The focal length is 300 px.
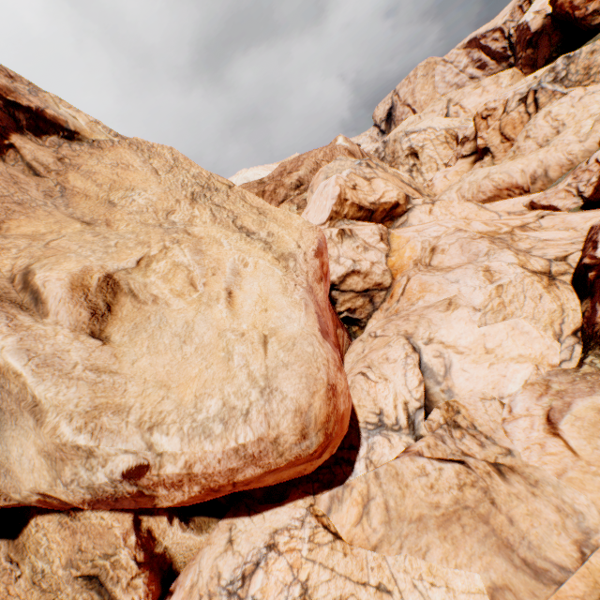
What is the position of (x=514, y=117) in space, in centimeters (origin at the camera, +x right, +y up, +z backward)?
(2144, 1825, -3003)

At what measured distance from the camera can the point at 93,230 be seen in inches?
310

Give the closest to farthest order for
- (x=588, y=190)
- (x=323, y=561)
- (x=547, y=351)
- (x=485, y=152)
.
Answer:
(x=323, y=561) < (x=547, y=351) < (x=588, y=190) < (x=485, y=152)

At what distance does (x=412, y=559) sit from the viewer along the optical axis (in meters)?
6.56

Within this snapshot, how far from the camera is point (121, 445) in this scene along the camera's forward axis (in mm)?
3990

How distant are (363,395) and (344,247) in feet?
25.1

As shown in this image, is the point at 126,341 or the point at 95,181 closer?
the point at 126,341

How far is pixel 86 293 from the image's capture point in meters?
5.68

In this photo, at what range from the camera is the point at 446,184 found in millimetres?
36344

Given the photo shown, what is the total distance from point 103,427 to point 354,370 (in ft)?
24.8

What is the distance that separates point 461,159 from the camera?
1471 inches

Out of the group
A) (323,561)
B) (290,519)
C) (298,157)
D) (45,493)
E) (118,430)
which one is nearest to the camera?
(118,430)

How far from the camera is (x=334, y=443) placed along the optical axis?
659 cm

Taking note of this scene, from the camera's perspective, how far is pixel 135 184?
10.3 metres

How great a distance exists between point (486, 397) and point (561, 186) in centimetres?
1088

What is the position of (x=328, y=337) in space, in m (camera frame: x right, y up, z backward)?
(0.63, -0.84, -6.61)

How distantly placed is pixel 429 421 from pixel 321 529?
4.38 metres

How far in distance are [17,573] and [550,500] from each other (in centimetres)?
1147

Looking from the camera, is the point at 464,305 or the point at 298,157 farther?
the point at 298,157

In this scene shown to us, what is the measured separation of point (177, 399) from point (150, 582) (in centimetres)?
541

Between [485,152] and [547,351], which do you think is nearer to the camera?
[547,351]

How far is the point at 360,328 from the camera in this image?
14875 millimetres

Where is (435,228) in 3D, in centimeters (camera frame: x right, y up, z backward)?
(605, 320, -1339)
